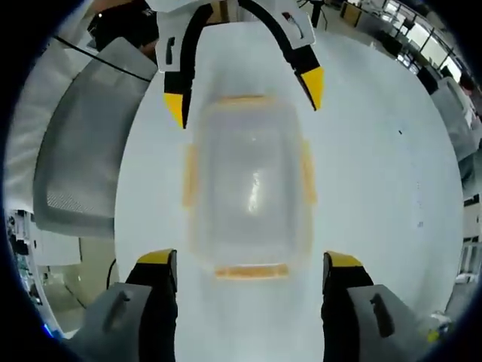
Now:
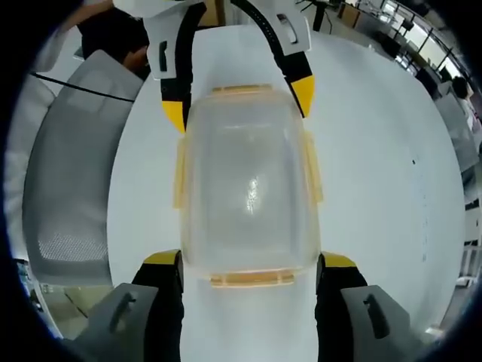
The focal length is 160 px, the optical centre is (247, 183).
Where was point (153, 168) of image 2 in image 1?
[168, 125]
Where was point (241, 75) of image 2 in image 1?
[244, 59]
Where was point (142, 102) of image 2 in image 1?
[159, 80]
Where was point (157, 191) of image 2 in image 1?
[170, 142]
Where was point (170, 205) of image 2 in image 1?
[182, 151]
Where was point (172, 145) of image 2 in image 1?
hidden
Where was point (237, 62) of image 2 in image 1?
[240, 50]
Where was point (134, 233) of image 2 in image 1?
[145, 179]
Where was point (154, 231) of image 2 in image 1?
[164, 175]
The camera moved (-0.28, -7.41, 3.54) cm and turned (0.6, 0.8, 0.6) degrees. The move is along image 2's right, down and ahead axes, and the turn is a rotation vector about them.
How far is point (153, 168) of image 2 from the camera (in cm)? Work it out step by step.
In image 1: (168, 125)
Lens distortion: too large to triangulate
Depth ≈ 20.4 cm
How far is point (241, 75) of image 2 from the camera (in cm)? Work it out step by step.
In image 1: (244, 59)
Lens distortion: too large to triangulate
Depth ≈ 24.4 cm
